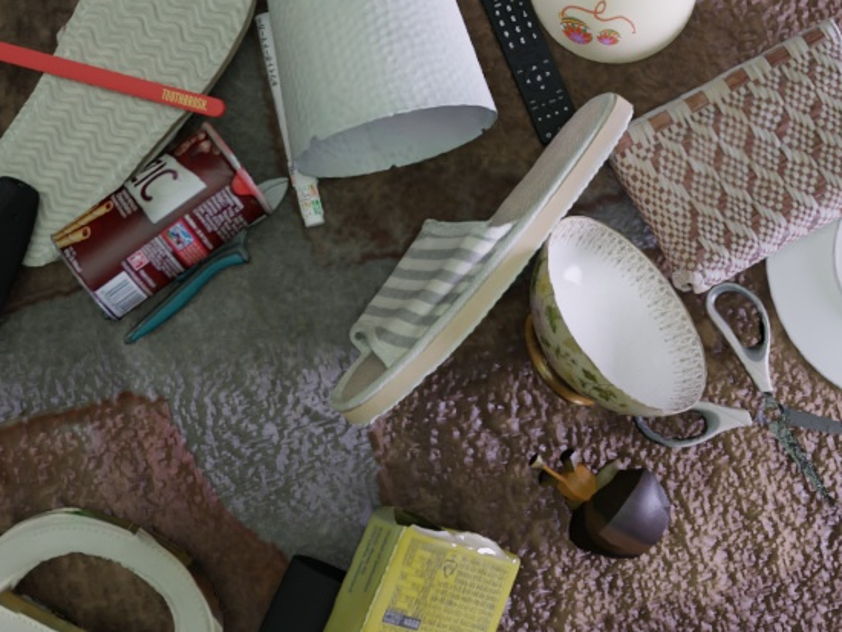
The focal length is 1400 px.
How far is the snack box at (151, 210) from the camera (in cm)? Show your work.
Opposite edges: (80, 285), (241, 164)
Physical size across the line of sight ≈ 12.6 cm
Size in the image = √((241 - 80)² + (285 - 164)²) = 201 px
Distance from the camera = focal length × physical size / size in the image = 1400 × 12.6 / 201 = 87.8 cm
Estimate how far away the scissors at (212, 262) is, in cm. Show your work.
Opposite edges: (282, 178), (133, 343)
Physical size across the line of sight ≈ 14.7 cm
Size in the image = √((282 - 133)² + (343 - 178)²) = 222 px
Distance from the camera = focal length × physical size / size in the image = 1400 × 14.7 / 222 = 92.7 cm
